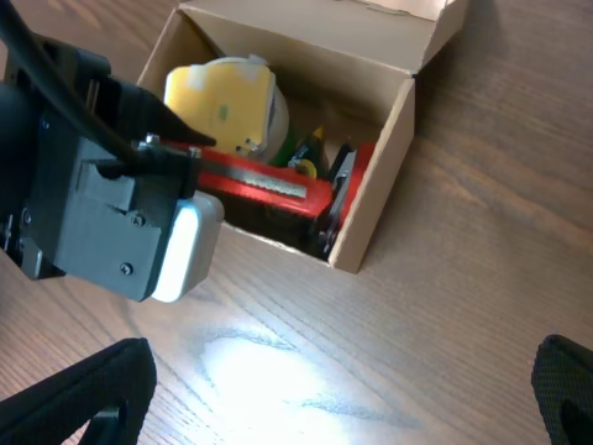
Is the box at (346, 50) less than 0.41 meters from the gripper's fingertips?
yes

